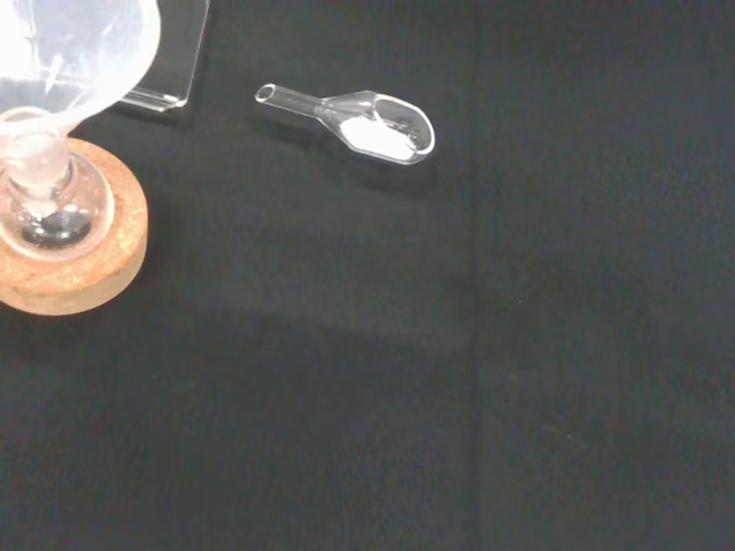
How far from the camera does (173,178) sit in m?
0.376

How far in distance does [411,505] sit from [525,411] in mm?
84

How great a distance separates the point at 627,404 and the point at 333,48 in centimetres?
28.0

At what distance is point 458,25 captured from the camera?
487 mm

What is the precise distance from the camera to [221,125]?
397mm

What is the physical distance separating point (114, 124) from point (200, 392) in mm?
154

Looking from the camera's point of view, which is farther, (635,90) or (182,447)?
(635,90)

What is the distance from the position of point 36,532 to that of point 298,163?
0.224 metres

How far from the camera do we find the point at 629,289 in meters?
0.440

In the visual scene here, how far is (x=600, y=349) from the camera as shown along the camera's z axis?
16.35 inches

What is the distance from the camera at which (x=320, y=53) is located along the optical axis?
440 millimetres

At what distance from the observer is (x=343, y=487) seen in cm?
34.0

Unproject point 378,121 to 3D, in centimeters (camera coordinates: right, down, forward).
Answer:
(0.5, -9.4, 42.2)

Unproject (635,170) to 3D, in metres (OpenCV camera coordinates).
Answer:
(0.181, -0.073, 0.483)

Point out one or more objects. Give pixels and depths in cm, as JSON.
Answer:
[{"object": "small flask", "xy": [40, 206], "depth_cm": 29.5}]

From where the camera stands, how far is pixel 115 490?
311 millimetres

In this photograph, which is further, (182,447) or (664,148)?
(664,148)
